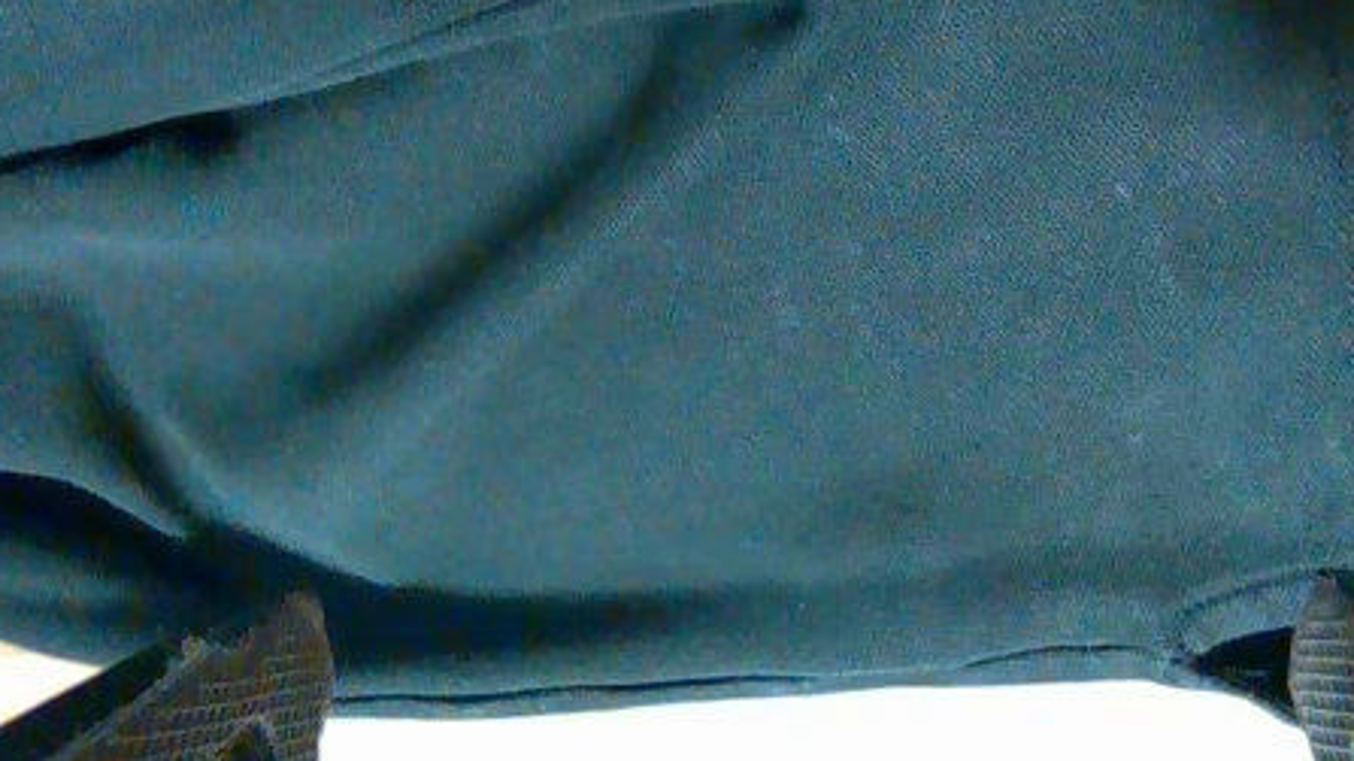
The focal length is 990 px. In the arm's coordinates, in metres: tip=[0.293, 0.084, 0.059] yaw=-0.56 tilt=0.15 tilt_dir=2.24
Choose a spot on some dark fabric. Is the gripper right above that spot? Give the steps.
Dark fabric: at (680, 219)
Going straight down, the gripper lands at: (866, 352)
Error right in the image ≈ -0.029 m
Error up in the image ≈ 0.021 m
Image right, in the arm's axes = (cos(yaw), sin(yaw)) = (cos(-0.56), sin(-0.56)) = (0.847, -0.531)
Image up, in the arm's axes = (-sin(yaw), cos(yaw)) = (0.531, 0.847)
Move = error right * image right + error up * image up = -0.029 * (0.847, -0.531) + 0.021 * (0.531, 0.847) = (-0.013, 0.033) m
New position = tip + move = (0.293, 0.084) + (-0.013, 0.033) = (0.280, 0.117) m
Length of the move = sqrt((-0.013)^2 + 0.033^2) = 0.035 m
Lined up (within 0.02 m)? 0.035 >= 0.02, so no
